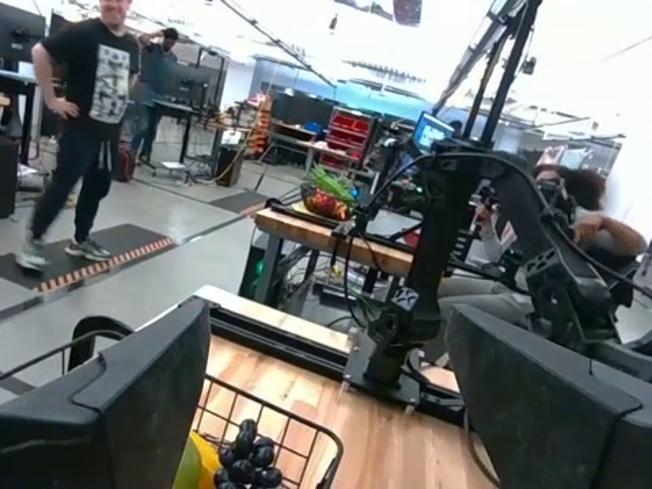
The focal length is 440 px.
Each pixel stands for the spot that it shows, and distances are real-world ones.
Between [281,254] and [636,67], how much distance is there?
4216 millimetres

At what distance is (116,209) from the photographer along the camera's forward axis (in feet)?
12.38

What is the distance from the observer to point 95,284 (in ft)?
8.05

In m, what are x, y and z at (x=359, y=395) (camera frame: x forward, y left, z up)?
(0.705, -0.052, -0.242)

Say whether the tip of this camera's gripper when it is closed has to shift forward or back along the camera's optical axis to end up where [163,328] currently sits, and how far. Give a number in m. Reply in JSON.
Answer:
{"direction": "back", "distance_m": 0.026}

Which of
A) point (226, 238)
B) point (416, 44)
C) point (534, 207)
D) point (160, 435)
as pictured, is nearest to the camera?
point (160, 435)

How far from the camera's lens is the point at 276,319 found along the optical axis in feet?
2.79

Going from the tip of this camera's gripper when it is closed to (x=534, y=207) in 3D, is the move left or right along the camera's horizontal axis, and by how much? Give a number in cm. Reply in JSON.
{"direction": "right", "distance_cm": 27.3}

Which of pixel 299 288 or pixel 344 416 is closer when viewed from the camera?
pixel 344 416

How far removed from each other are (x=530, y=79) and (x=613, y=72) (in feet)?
2.34

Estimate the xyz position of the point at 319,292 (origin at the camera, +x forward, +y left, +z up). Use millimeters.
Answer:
(2848, 46, -312)

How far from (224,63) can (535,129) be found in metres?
3.52

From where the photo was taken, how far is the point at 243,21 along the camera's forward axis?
4.97 meters

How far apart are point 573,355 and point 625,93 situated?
17.475 ft

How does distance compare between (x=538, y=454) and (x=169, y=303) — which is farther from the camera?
(x=169, y=303)

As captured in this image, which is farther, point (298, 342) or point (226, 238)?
point (226, 238)

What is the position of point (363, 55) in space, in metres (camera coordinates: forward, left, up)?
(4.895, -0.402, 2.094)

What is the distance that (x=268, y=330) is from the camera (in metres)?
0.79

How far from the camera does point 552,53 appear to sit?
4.53 m

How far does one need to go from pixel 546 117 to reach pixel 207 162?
12.656ft

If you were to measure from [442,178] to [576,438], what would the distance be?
23.76 inches

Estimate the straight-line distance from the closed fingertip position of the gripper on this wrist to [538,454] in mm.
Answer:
50

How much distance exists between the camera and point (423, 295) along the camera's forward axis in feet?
2.23

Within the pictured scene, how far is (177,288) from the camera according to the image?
2.69 metres

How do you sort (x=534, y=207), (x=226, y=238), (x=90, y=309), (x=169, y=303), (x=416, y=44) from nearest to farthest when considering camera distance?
1. (x=534, y=207)
2. (x=90, y=309)
3. (x=169, y=303)
4. (x=226, y=238)
5. (x=416, y=44)

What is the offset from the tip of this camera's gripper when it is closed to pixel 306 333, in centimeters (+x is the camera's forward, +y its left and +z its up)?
(71.8, 4.2, -14.8)

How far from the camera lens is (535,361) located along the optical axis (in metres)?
0.08
